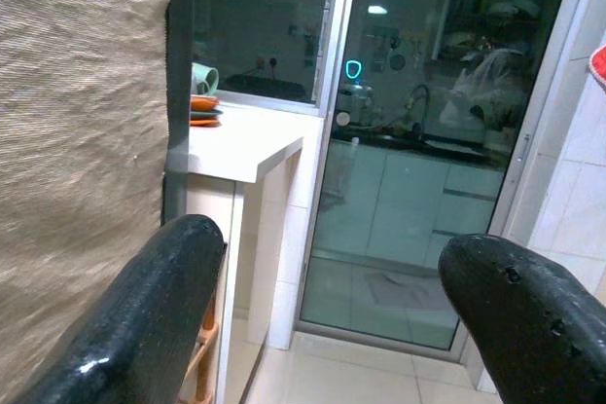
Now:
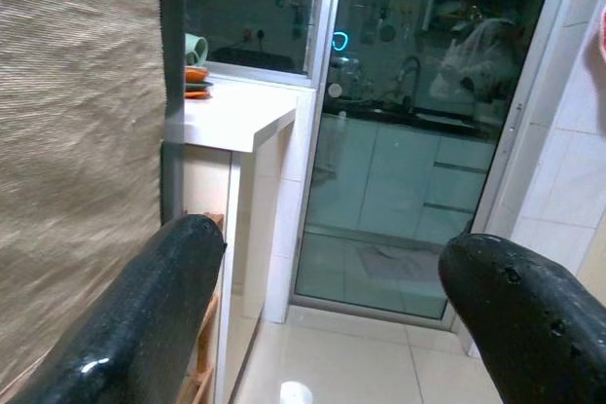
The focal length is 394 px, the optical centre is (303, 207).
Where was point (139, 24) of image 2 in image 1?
[144, 66]
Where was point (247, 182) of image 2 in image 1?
[251, 210]
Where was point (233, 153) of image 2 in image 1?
[237, 183]
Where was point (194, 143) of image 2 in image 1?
[197, 172]
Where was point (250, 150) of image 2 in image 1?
[253, 181]
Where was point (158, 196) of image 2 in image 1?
[158, 226]
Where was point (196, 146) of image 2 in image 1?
[200, 175]
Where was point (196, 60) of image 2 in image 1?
[207, 90]
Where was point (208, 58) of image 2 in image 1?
[219, 87]
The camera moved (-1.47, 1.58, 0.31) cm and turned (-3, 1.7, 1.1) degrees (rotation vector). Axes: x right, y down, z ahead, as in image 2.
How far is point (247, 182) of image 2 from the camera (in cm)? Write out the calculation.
Same point in image 1: (251, 210)
Lens distortion: small
With the camera's turn undone = (251, 210) rotated by (3, -1.7, -1.1) degrees = (239, 190)
Shift in x = 239 − 247 = -8 px, too small to triangulate
Estimated depth ≈ 73.1 cm
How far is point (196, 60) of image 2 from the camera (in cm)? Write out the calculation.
Same point in image 1: (207, 90)
Lens distortion: small
With the camera's turn undone = (207, 90) rotated by (3, -1.7, -1.1) degrees = (190, 68)
Shift in y = 68 − 60 = 8 px, too small to triangulate
Estimated depth ≈ 94.9 cm
